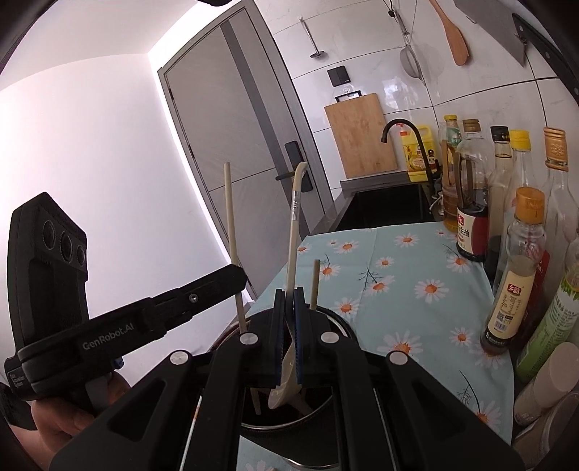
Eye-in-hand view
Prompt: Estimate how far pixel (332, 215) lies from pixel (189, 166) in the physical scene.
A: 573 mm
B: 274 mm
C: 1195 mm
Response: C

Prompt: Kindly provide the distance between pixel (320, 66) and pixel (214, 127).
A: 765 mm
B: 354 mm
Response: A

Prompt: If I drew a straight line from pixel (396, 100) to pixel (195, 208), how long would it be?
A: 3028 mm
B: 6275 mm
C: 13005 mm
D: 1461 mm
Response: D

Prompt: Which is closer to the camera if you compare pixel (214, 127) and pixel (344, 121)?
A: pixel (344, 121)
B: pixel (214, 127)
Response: A

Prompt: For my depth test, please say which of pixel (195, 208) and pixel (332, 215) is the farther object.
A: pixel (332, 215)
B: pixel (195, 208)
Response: B

